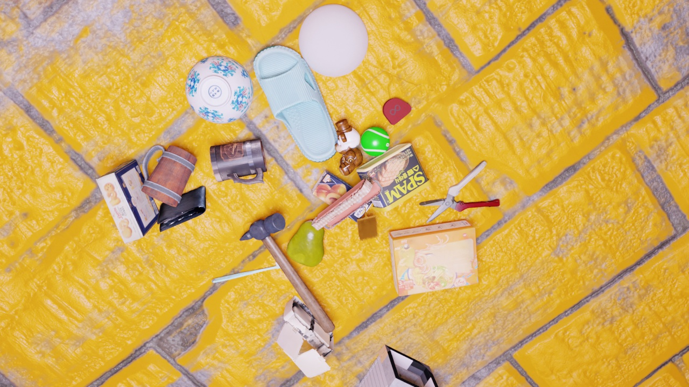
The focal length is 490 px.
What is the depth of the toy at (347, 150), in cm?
108.3
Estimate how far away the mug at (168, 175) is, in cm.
105.9
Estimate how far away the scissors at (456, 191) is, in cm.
117.7
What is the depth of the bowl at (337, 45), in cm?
104.4
